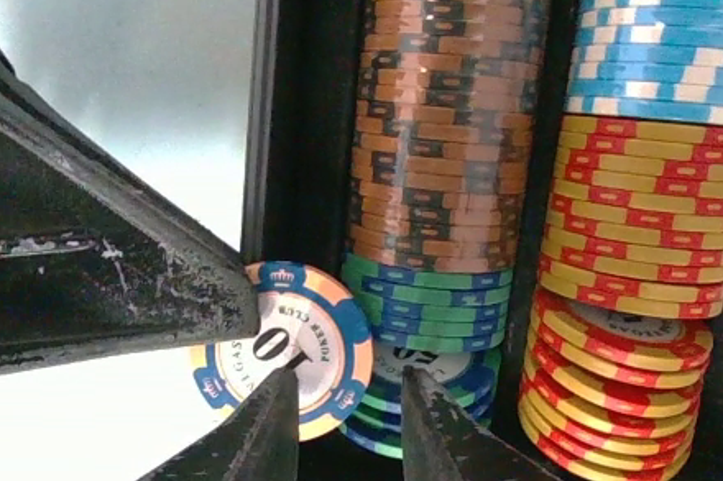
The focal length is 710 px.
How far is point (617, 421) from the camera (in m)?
0.149
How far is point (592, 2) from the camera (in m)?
0.141
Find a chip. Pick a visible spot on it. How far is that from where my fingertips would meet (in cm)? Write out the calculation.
Where the fingertips would meet: at (348, 385), depth: about 14.9 cm
Chip: at (661, 345), depth: about 14.8 cm
Forward = object depth - fingertip depth = 14.8 - 14.9 = -0.1 cm
Right of the fingertips: about 6.6 cm
Down from the fingertips: about -0.8 cm
Straight-line distance = sqrt(forward^2 + right^2 + down^2) = sqrt((-0.1)^2 + 6.6^2 + (-0.8)^2) = 6.6 cm
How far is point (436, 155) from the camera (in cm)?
14.3
